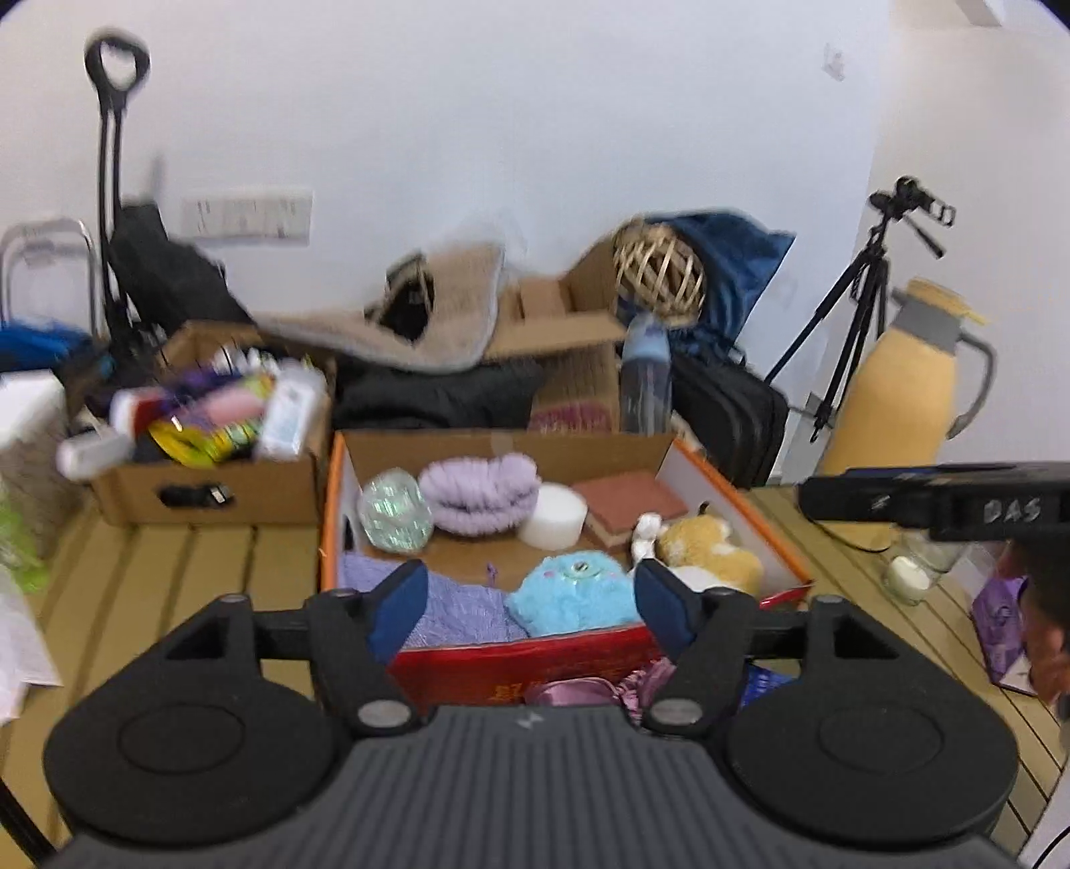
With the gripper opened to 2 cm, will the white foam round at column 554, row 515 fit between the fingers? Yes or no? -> No.
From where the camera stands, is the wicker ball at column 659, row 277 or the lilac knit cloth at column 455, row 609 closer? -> That would be the lilac knit cloth.
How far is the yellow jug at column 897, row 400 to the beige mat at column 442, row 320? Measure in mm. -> approx 531 mm
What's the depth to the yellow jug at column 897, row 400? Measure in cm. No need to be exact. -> That's 42 cm.
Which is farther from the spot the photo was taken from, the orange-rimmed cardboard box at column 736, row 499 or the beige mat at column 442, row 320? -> The beige mat, I'd say.
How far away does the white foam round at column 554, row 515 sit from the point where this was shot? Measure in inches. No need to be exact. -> Roughly 16 in from the viewpoint.
